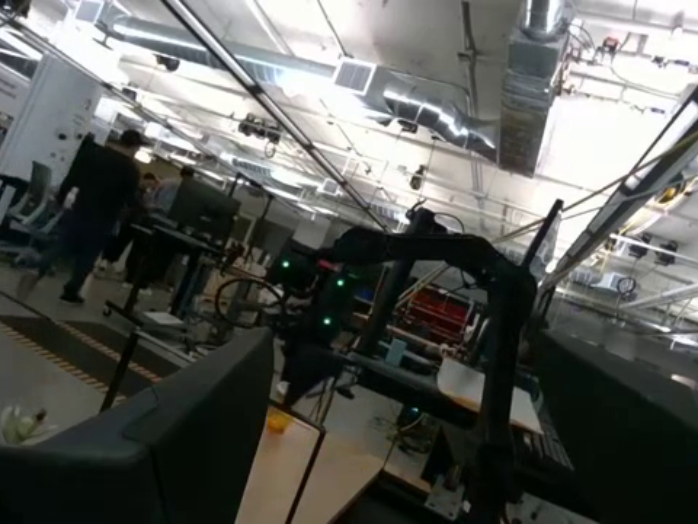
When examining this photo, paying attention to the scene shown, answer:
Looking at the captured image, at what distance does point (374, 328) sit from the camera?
1128 mm

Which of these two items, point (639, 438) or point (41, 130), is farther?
point (41, 130)

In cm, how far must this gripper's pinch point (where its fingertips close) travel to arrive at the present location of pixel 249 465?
4.2

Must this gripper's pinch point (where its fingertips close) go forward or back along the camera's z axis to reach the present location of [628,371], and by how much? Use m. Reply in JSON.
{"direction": "back", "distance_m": 0.030}

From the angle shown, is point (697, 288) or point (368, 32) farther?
point (697, 288)

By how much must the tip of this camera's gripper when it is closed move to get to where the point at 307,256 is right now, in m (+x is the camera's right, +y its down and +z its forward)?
(-0.072, -0.027, 0.567)

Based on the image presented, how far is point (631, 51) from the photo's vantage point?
245.4 centimetres

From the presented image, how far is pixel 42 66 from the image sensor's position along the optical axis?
3.83m

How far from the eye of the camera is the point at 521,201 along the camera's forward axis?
14.869 ft

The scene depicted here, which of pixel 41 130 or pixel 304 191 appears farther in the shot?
pixel 304 191

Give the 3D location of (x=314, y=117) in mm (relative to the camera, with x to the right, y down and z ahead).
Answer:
(-323, -1381, 4526)

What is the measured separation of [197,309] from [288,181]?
1783 mm

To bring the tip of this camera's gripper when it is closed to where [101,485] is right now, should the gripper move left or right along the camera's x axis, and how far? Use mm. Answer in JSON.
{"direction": "left", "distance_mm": 39}

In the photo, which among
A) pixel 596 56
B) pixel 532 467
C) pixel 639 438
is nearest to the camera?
pixel 639 438

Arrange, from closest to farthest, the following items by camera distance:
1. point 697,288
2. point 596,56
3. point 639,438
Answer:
point 639,438 → point 596,56 → point 697,288

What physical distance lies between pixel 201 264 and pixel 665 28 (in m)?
3.30

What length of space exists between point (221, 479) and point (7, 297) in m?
3.76

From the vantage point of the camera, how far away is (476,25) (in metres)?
2.76

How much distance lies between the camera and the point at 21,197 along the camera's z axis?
151.33 inches

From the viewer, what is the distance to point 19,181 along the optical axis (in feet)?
12.43

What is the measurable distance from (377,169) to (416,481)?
3.89 meters

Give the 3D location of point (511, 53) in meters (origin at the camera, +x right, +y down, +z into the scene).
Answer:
(0.848, -1.090, 2.432)

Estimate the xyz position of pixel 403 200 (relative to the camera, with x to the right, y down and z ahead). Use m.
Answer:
(0.571, -0.642, 4.908)

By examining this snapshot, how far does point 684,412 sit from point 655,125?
344.7cm

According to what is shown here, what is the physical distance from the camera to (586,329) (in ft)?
15.02

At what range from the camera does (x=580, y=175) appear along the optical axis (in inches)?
144.60

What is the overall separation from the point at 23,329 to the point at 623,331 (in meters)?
4.91
